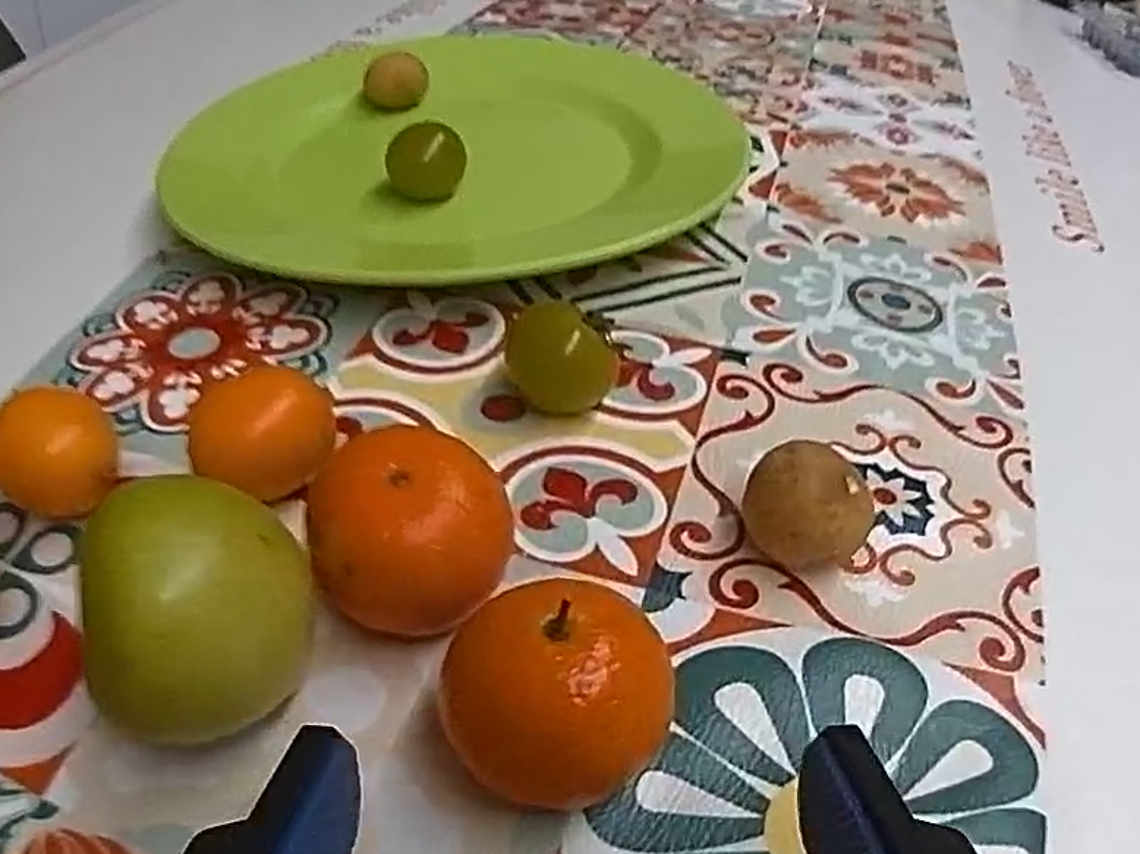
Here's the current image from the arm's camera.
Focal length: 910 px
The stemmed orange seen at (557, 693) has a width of 40 mm.
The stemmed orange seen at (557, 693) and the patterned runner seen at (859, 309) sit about 186 mm from each other.
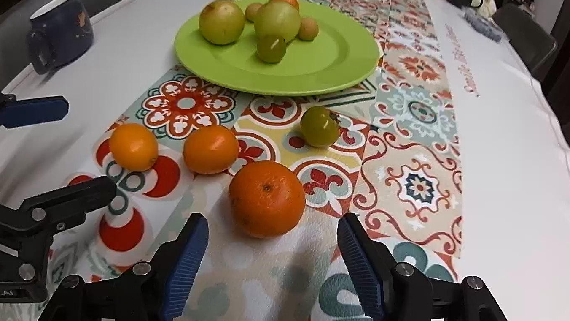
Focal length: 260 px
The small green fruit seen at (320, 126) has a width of 28 mm.
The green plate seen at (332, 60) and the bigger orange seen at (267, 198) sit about 184 mm from each other.
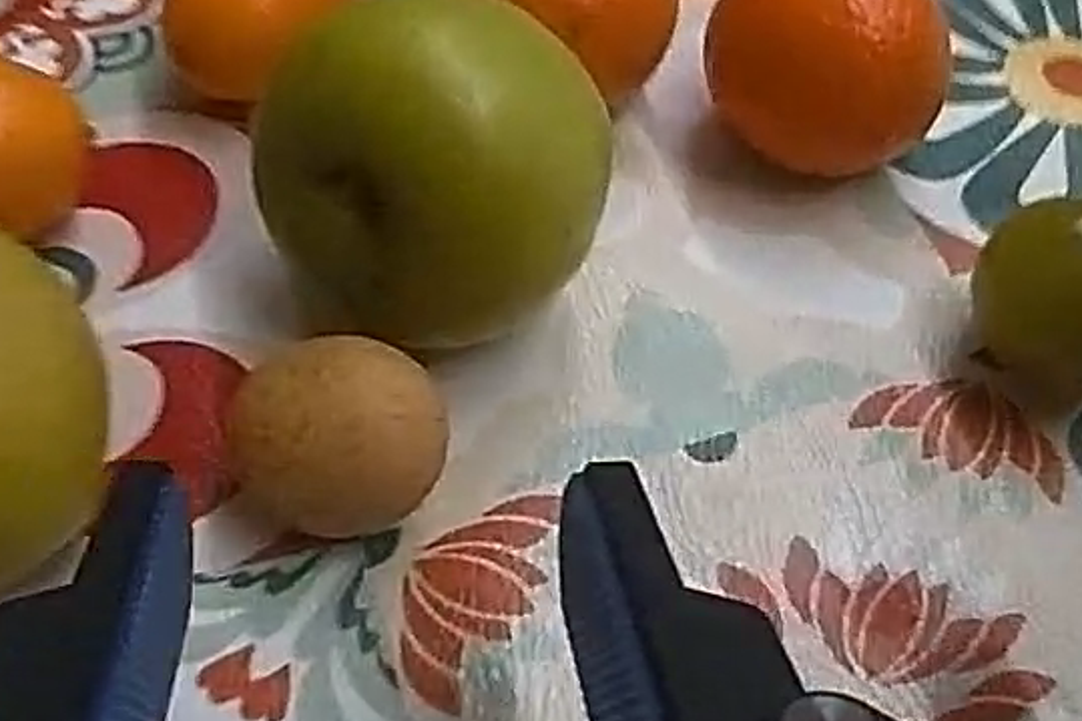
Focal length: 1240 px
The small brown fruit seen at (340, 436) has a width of 28 mm.
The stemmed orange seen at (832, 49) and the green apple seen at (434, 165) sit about 69 mm from each other.
